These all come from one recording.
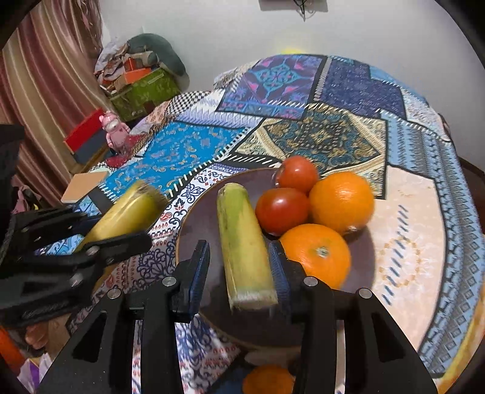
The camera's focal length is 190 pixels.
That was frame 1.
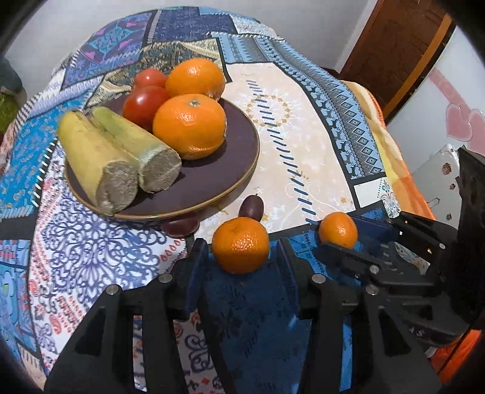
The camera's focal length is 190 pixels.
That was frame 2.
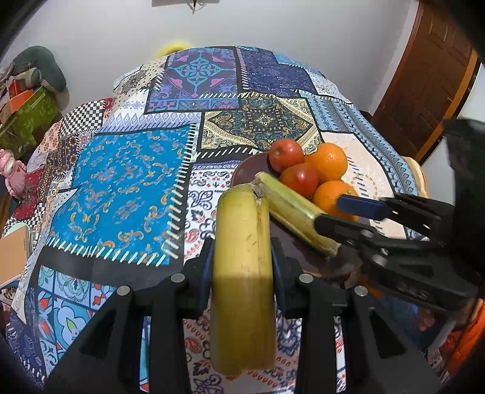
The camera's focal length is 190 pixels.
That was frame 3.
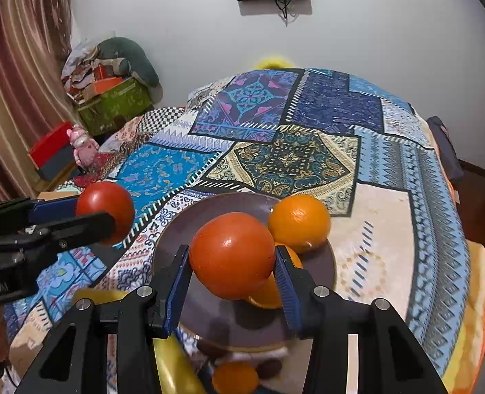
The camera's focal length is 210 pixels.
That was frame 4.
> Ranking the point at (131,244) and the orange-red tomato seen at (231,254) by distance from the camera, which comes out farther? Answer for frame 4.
The point at (131,244)
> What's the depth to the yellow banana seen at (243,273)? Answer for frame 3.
8.4 cm
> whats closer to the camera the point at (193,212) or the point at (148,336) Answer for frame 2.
The point at (148,336)
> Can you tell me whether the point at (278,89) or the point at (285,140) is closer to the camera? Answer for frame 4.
The point at (285,140)
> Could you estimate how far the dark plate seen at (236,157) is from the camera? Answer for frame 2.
16.1 cm
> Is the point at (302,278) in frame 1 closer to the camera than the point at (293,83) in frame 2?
Yes
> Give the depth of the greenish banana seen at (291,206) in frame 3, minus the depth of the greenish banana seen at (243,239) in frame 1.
3.4 cm
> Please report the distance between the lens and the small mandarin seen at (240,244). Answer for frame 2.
10.4 cm
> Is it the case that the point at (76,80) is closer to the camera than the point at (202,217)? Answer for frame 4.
No
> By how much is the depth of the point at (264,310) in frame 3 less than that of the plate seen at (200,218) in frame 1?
11.0 cm
